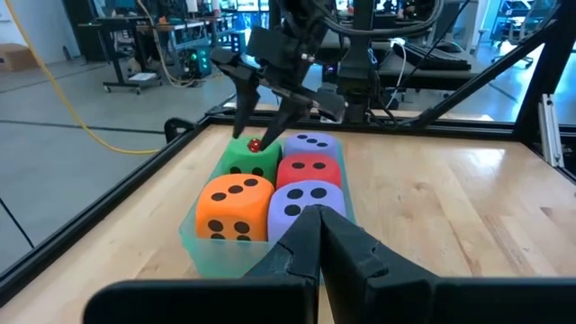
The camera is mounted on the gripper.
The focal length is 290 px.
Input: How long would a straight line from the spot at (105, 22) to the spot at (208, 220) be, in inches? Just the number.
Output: 187.2
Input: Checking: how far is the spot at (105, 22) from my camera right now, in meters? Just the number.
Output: 3.899
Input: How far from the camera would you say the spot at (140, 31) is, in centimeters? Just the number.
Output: 424.5
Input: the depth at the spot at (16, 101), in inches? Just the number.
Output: 151.6
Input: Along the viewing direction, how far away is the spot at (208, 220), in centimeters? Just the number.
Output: 31.1
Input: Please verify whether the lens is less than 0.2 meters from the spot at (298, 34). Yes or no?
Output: No.
